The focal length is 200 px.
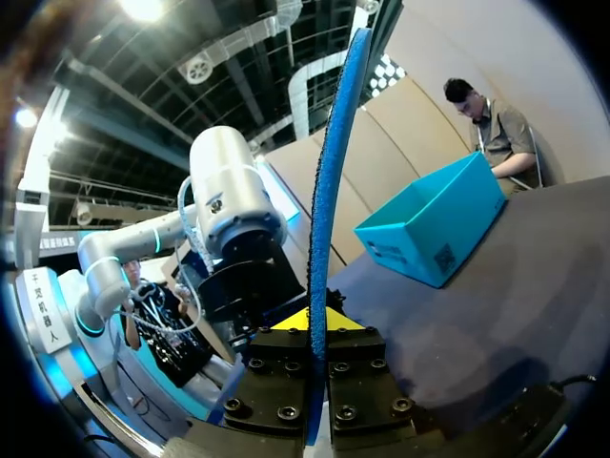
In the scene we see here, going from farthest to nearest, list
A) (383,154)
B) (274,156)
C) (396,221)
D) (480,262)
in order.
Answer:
(383,154)
(274,156)
(396,221)
(480,262)

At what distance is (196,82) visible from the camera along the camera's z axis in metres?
2.609

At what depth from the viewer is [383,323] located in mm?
345

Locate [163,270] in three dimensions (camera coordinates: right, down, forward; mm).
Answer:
(-2260, 520, 2250)

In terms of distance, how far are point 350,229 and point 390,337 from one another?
179.1 centimetres

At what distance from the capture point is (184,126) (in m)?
3.419

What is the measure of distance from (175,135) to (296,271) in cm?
448.0

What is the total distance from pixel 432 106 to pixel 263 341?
9.178 feet

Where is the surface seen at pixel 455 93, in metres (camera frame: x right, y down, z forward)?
(0.788, -0.813, 0.739)

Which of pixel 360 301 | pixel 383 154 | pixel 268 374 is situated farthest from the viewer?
pixel 383 154

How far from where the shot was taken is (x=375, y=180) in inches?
85.99

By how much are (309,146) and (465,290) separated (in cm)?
217.2

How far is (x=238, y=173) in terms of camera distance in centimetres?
21.1

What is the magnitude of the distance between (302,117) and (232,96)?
2.348m

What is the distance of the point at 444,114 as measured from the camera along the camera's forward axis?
181.9 centimetres

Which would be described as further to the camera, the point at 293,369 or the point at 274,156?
the point at 274,156

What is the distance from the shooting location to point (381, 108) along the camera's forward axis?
6.824 feet

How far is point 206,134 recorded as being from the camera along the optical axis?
0.771 feet

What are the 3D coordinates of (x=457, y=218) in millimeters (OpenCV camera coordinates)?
(258, -31, 310)

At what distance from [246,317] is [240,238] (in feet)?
0.259

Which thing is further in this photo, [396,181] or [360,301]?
[396,181]

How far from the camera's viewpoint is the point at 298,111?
5.063 meters

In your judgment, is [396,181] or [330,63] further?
[330,63]
